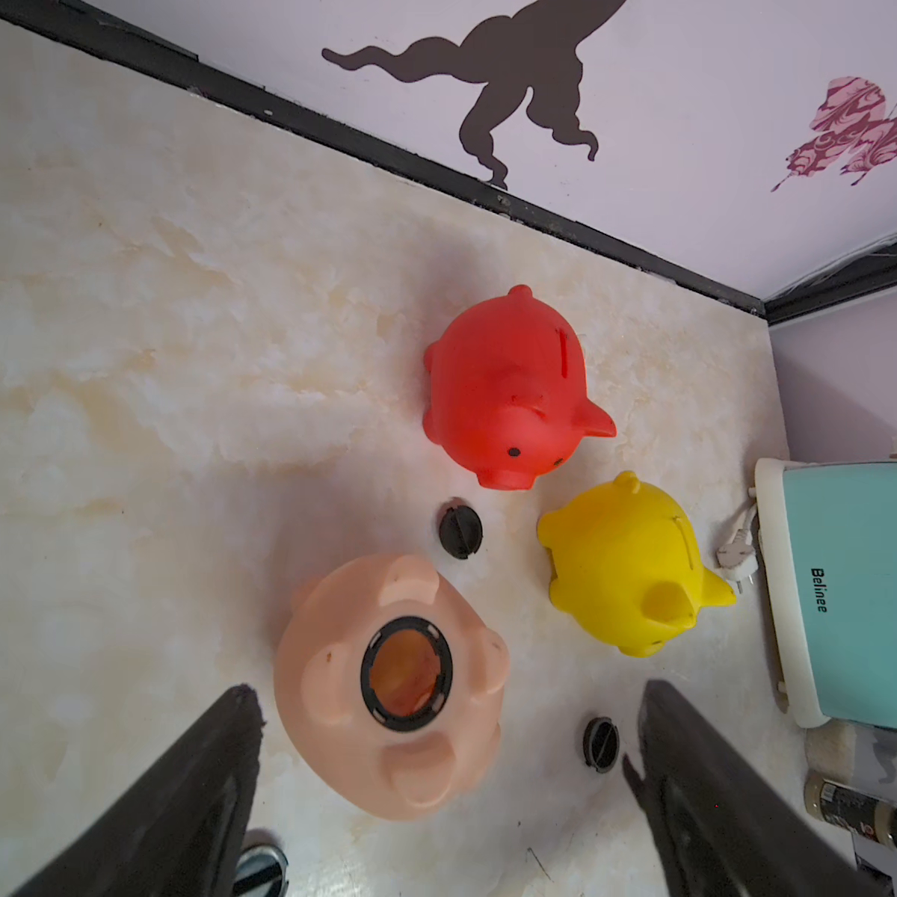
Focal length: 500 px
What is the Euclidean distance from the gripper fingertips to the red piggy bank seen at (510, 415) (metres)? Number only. 0.207
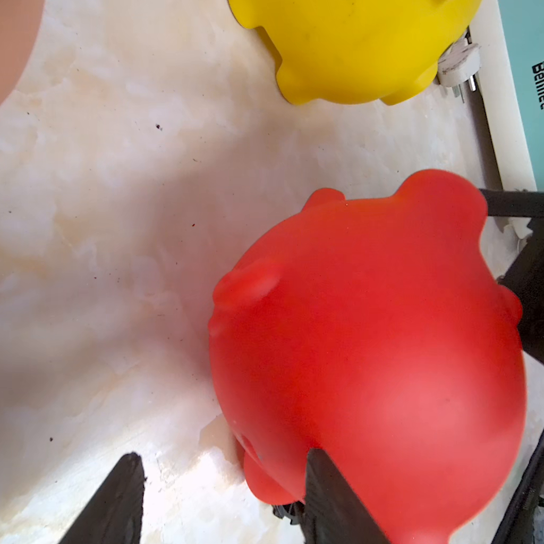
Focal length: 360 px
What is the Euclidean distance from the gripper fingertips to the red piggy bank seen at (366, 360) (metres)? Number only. 0.048
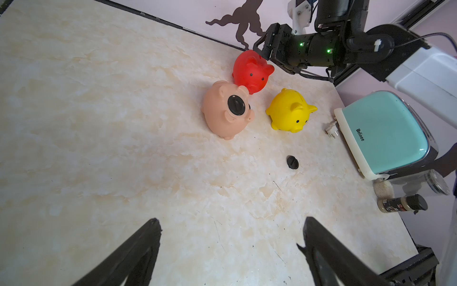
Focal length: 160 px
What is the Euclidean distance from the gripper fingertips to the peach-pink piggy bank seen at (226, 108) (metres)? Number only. 0.249
